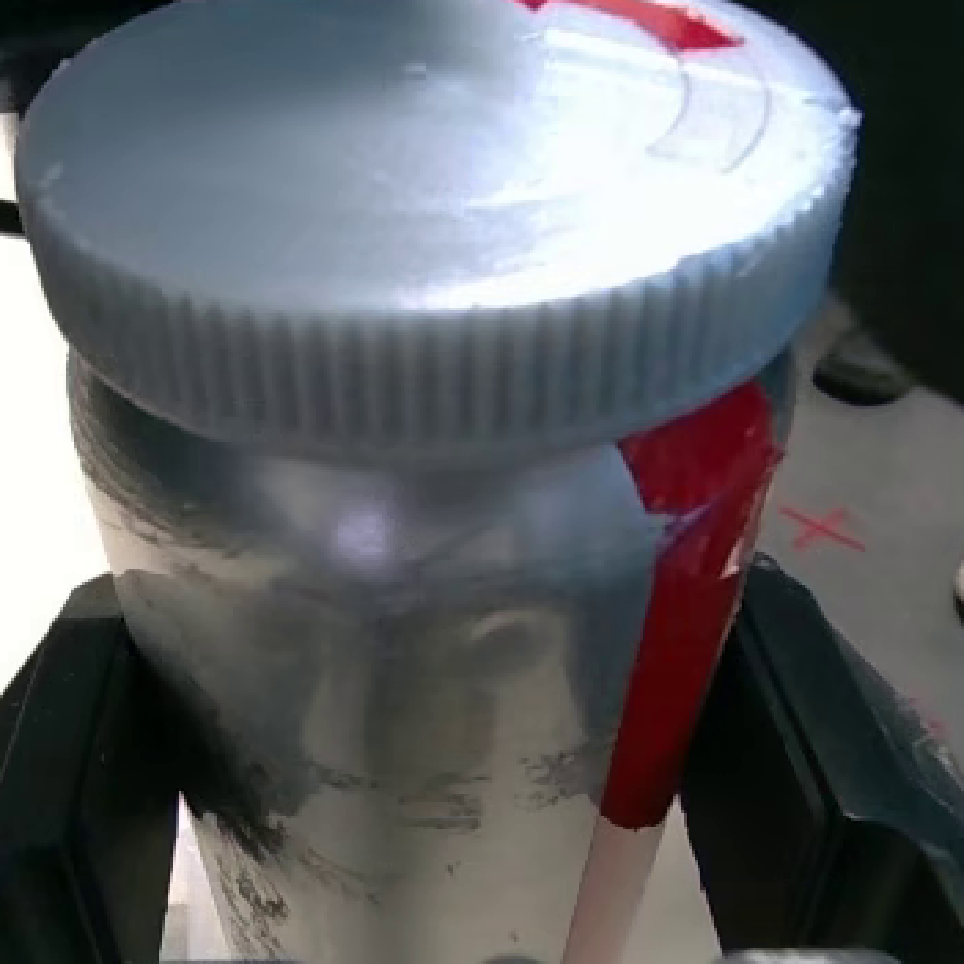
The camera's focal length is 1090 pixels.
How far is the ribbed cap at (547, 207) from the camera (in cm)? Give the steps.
Actual size ≈ 5.5 cm
Edge pixels: (23, 207), (839, 207)
Size in pixels = 839 - 23 = 816 px
Depth = focal length * actual size / size in pixels = 1090 * 5.5 / 816 = 7.3 cm
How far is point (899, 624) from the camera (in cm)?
119.0
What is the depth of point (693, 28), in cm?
8.5
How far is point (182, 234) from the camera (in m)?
0.071
